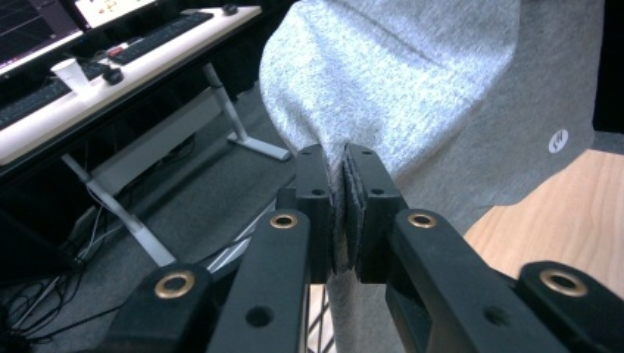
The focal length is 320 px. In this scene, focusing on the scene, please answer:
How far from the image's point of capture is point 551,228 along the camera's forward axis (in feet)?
1.337

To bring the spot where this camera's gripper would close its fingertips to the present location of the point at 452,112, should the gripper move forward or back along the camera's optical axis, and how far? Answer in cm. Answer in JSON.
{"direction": "forward", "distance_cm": 4.0}

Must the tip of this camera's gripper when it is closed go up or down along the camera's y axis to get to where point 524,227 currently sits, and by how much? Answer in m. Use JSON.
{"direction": "down", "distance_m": 0.065}

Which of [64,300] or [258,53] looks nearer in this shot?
[64,300]

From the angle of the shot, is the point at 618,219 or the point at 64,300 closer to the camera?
the point at 618,219

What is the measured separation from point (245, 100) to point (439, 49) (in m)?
2.304

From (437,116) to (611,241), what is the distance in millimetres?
389

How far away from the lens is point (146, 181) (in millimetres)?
1916

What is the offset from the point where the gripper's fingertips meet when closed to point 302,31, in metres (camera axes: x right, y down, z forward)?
(-0.015, -0.075, 0.049)

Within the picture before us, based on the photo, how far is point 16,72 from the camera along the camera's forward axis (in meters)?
1.091

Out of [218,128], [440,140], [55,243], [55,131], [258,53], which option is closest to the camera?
[440,140]

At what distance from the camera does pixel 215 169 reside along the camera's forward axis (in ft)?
6.006

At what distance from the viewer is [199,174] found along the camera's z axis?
1.837m

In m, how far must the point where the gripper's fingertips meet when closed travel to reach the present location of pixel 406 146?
0.044

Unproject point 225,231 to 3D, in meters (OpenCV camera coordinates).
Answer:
(-0.393, 0.251, 1.460)

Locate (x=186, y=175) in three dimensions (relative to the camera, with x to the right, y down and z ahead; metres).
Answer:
(-0.731, -0.006, 1.855)

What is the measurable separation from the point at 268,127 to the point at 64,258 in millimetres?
1221

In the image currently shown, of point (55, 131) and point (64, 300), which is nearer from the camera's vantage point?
point (55, 131)

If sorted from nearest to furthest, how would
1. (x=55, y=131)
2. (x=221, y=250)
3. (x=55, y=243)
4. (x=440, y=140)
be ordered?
(x=440, y=140), (x=55, y=131), (x=221, y=250), (x=55, y=243)

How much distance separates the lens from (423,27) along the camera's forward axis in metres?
0.165

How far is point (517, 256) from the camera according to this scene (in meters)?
0.393

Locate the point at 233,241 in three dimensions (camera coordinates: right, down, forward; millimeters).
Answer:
(-347, 287, 1407)

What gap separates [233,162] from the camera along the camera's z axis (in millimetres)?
1834

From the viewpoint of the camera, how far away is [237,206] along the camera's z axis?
1.564 meters

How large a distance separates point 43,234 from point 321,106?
2.018 metres

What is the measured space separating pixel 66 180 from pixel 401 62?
199.4 cm

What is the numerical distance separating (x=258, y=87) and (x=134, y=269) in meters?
1.539
